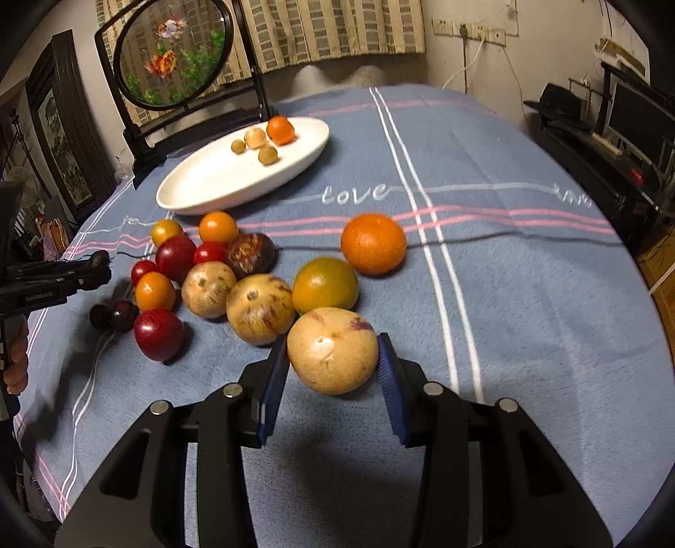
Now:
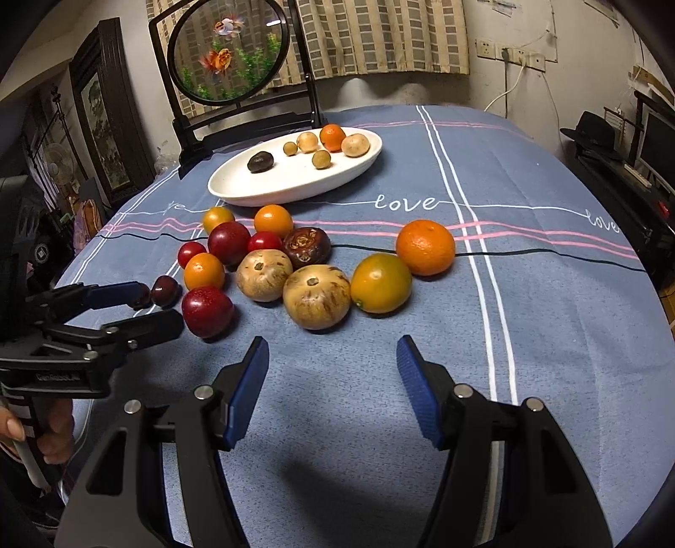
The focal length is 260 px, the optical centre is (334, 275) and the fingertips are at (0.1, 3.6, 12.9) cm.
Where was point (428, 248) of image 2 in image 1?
[374, 246]
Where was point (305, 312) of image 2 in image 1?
[246, 329]
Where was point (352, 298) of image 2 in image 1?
[295, 309]
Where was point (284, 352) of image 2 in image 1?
[235, 369]
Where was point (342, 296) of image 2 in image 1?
[283, 309]
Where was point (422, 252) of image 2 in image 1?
[368, 250]
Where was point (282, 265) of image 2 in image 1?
[224, 280]
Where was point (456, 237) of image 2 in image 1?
[408, 227]
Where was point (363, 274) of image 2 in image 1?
[303, 283]
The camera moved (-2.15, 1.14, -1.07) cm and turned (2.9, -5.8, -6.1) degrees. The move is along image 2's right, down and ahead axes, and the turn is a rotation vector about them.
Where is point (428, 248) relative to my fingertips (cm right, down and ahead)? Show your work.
Match in image 1: (374, 246)
Lens distortion: too large to triangulate
Depth by eye ≈ 16.7 cm
Right of the camera ≈ 6.4 cm
Down from the camera ≈ -1.8 cm
From the fingertips = (right, down, depth) − fingertips = (6.4, -1.8, 16.7) − (0.1, 3.6, 12.9) = (6.3, -5.4, 3.8) cm
Would the fingertips close on that exact spot? no
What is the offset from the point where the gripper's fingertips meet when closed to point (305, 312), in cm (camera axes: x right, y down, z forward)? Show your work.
Match in image 1: (246, 329)
Lens distortion: too large to triangulate
Depth by eye ≈ 15.4 cm
Right of the camera = (x − centre x) × depth ÷ focal length = (305 − 334) × 15.4 ÷ 260 = -1.7 cm
Down from the camera = (y − centre y) × depth ÷ focal length = (312 − 275) × 15.4 ÷ 260 = 2.2 cm
From the fingertips = (right, down, depth) − fingertips = (-1.7, 2.2, 15.4) − (0.1, 3.6, 12.9) = (-1.8, -1.4, 2.5) cm
Would the fingertips close on that exact spot? no
